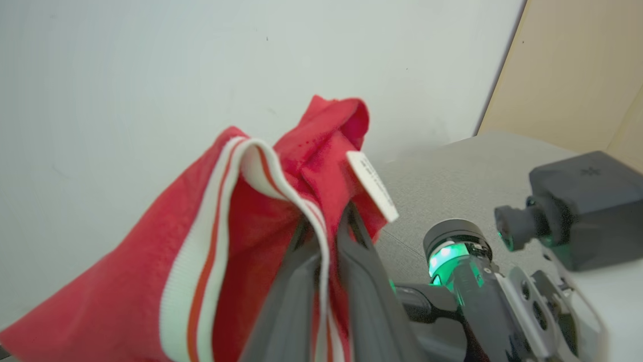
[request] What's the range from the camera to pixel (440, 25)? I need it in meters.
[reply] 1.004
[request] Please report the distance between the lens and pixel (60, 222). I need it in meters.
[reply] 0.491
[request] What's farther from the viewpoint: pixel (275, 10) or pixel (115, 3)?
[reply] pixel (275, 10)
